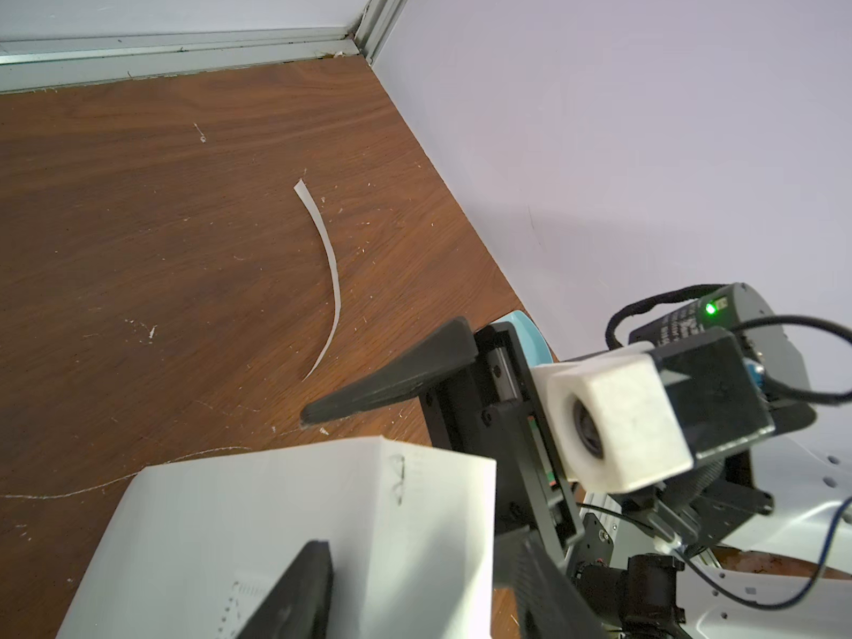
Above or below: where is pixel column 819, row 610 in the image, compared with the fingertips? below
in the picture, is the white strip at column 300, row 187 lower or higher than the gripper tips higher
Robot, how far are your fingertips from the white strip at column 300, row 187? 408 millimetres
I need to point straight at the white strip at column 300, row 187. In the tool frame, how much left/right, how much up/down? left by 140 millimetres, up by 51 millimetres
